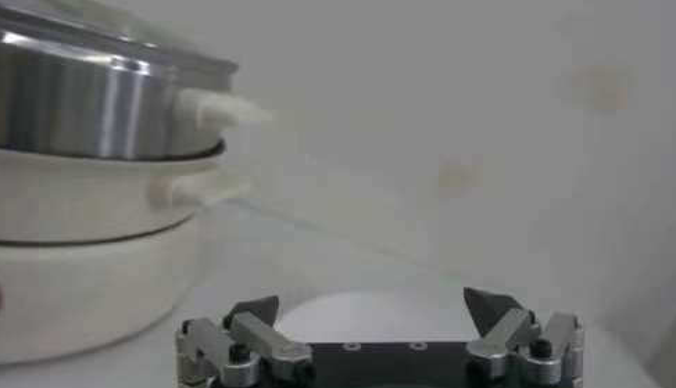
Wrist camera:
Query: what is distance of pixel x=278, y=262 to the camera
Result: approximately 22.3 in
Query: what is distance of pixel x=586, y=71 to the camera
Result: approximately 24.7 in
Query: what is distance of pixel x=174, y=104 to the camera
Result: approximately 12.1 in
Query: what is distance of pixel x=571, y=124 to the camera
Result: approximately 25.3 in
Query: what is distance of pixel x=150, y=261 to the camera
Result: approximately 13.4 in
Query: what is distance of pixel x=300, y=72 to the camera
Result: approximately 27.6 in
